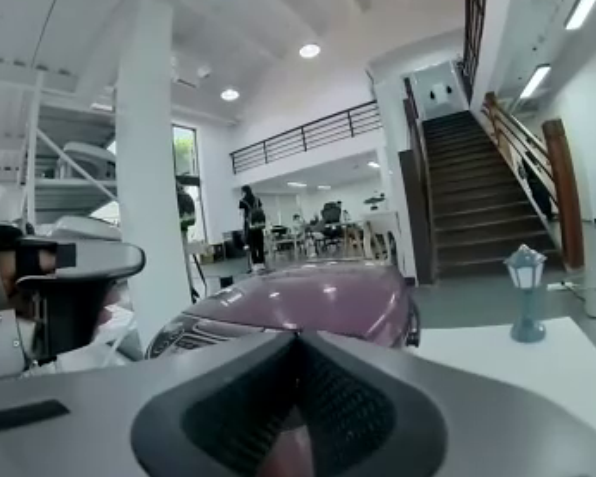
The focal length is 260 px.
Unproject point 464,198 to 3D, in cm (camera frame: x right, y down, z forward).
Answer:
(216.4, -47.2, 301.3)

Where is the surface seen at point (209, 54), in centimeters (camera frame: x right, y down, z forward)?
(-253.0, -508.4, 599.6)

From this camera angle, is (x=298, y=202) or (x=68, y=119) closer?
(x=68, y=119)

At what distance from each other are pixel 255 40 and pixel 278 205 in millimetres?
5144

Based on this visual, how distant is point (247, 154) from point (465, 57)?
21.927ft

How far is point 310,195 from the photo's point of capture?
873.9 cm

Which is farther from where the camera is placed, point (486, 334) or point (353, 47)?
point (353, 47)

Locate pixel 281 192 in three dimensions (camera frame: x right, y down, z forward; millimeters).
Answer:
(-556, -1560, 8637)

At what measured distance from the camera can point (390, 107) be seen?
2.350 meters

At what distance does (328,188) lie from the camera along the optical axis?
27.821ft

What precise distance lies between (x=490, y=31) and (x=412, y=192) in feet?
7.774

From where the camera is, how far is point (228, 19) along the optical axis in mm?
5019

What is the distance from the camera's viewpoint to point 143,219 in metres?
1.235

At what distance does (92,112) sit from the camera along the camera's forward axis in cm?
116.4

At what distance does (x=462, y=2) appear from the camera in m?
4.282

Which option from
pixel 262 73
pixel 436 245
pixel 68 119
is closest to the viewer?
pixel 68 119

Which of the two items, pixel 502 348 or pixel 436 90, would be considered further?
pixel 436 90

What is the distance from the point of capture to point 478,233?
2.518 m

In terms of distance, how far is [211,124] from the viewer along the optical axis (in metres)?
7.645

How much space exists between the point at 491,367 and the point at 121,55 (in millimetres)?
2149

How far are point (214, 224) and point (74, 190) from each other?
6.490 m

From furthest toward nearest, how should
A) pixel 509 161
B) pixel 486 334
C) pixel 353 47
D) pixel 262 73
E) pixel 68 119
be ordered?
1. pixel 262 73
2. pixel 353 47
3. pixel 509 161
4. pixel 68 119
5. pixel 486 334

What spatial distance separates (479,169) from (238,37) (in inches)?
259.38
